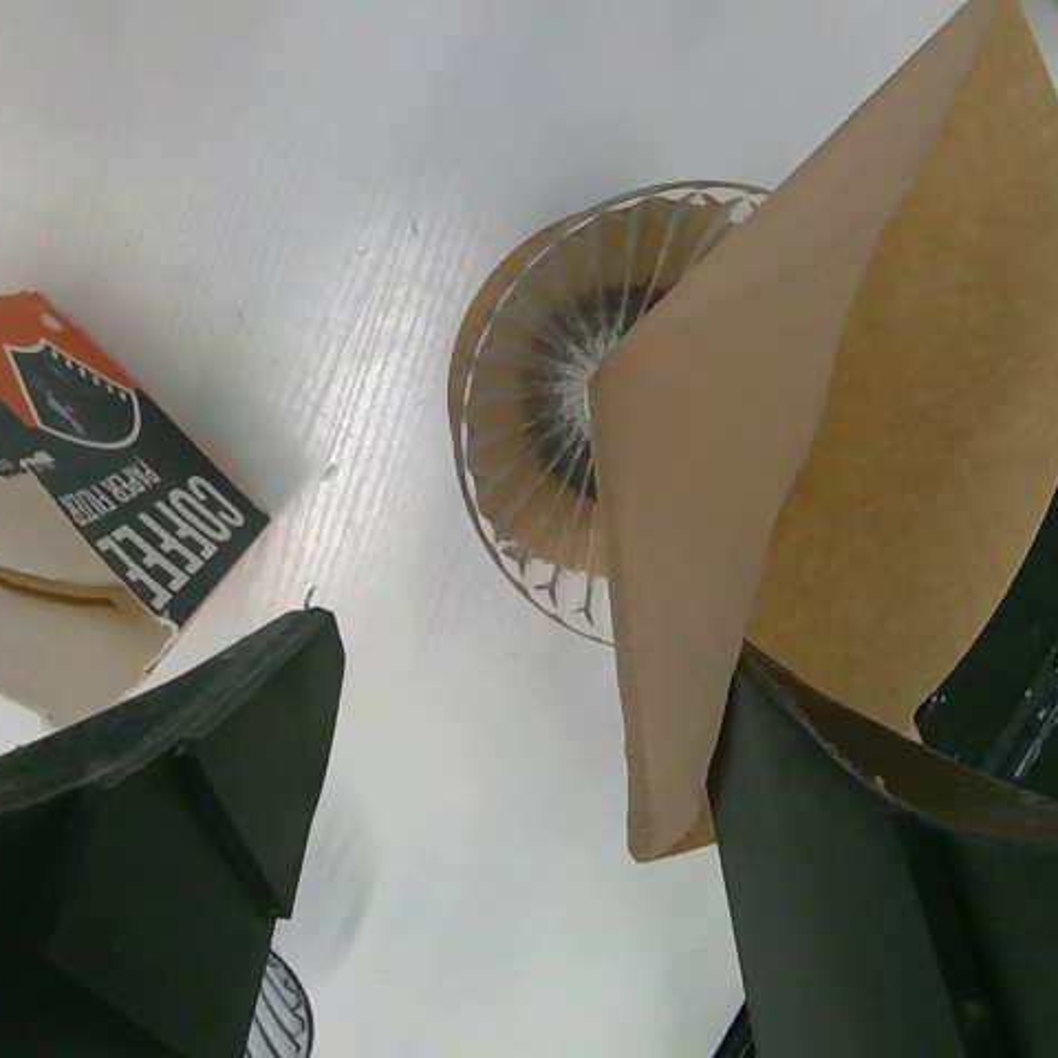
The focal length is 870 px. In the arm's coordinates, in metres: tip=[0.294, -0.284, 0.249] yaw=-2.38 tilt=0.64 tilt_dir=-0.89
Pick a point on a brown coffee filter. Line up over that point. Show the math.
Brown coffee filter: at (867, 417)
Spot straight below the gripper: (502, 441)
Offset right in the picture ≈ 0.057 m
Offset up in the picture ≈ 0.037 m
Picture right, in the arm's axes = (cos(yaw), sin(yaw)) = (cos(-2.38), sin(-2.38)) = (-0.724, -0.690)
Picture up, in the arm's axes = (-sin(yaw), cos(yaw)) = (0.690, -0.724)
Move = offset right × picture right + offset up × picture up = 0.057 × (-0.724, -0.690) + 0.037 × (0.690, -0.724) = (-0.016, -0.066) m
Goal = tip + move = (0.294, -0.284) + (-0.016, -0.066) = (0.278, -0.350) m
Distance to move = √((-0.016)² + (-0.066)²) = 0.068 m
Lined up already (within 0.02 m)? 0.068 ≥ 0.02, so no
